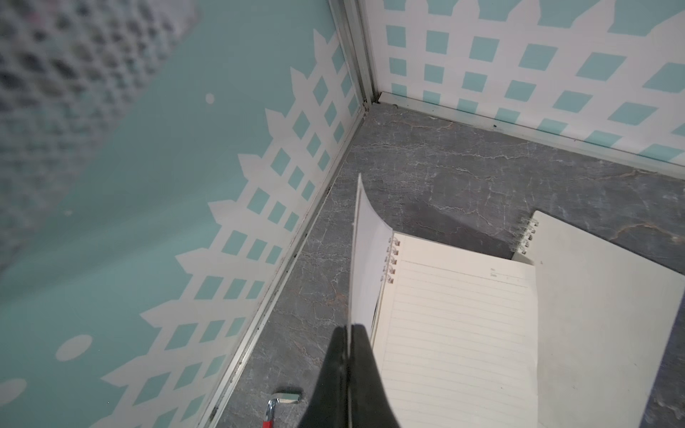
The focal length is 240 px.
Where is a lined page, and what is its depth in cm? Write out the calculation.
Pixel: (455, 342)
Opposite edges: (376, 330), (537, 330)
Apparent size = 537 - 376 = 161 px
True size ~ 18.4 cm
Depth = focal length * true size / apparent size = 240 * 18.4 / 161 = 27.4 cm
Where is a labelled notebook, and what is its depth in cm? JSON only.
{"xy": [610, 297], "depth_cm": 26.9}
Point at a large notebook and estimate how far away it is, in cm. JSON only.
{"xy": [443, 304], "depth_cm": 30.2}
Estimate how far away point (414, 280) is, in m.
0.317
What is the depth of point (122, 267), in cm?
20.6
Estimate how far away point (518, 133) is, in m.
0.355
